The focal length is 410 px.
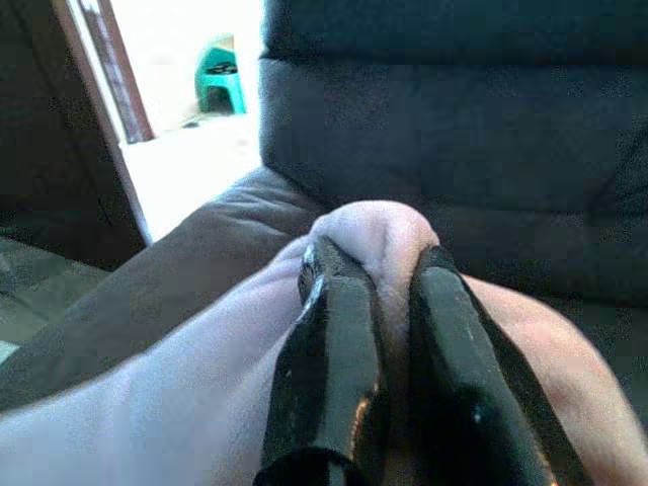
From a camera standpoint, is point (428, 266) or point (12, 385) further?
point (12, 385)

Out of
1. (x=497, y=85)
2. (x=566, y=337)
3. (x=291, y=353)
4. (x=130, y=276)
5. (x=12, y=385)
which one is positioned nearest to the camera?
(x=291, y=353)

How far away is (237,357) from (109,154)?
1.115 m

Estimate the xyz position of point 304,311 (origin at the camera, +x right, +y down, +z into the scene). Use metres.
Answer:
(-0.003, 0.014, 0.070)

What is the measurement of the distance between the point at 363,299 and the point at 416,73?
572mm

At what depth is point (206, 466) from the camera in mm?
74

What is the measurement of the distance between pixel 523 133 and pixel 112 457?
0.577 metres

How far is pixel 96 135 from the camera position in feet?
3.376

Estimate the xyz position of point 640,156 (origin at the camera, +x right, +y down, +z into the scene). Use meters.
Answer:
(0.408, -0.094, 0.518)

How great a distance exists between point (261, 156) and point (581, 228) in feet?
1.652

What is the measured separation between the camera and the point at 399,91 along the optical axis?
0.580m

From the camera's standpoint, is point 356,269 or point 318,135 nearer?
point 356,269

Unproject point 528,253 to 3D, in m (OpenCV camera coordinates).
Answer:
(0.291, 0.032, 0.572)

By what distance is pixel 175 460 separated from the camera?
0.081 m

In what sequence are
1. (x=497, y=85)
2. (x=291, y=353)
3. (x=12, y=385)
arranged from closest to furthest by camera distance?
(x=291, y=353) → (x=12, y=385) → (x=497, y=85)

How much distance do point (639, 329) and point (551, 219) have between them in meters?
0.178

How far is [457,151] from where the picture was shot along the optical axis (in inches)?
22.28

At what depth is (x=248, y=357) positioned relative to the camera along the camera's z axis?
0.297ft

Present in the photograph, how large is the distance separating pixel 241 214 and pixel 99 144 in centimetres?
67.5

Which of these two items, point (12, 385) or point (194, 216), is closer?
point (12, 385)

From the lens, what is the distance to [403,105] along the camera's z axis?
1.898ft

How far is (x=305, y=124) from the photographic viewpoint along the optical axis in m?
0.627

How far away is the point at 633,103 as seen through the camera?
20.01 inches
